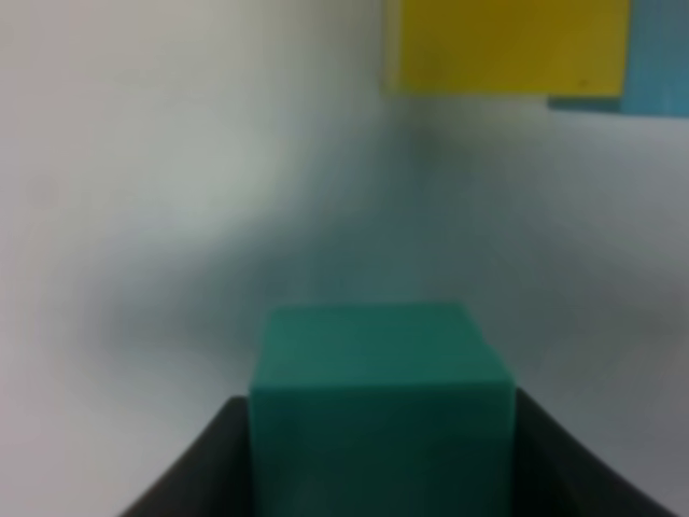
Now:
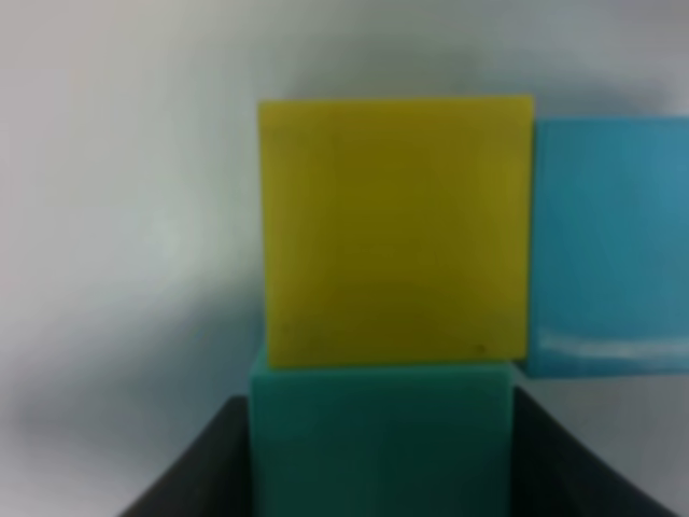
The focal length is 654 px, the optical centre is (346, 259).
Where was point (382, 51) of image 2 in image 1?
out of view
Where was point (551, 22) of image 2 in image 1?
out of view
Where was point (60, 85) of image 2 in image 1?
out of view
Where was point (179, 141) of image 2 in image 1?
out of view
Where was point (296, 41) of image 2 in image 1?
out of view
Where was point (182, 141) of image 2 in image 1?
out of view
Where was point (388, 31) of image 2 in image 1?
out of view
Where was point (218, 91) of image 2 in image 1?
out of view
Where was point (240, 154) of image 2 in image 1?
out of view
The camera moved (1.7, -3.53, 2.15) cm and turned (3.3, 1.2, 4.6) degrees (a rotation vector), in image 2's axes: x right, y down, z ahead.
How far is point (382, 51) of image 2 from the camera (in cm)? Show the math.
Same point in image 1: out of view, so can't triangulate
Depth by eye: about 13.4 cm
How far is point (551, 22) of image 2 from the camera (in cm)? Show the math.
Same point in image 1: out of view, so can't triangulate
Depth by eye: about 13.6 cm
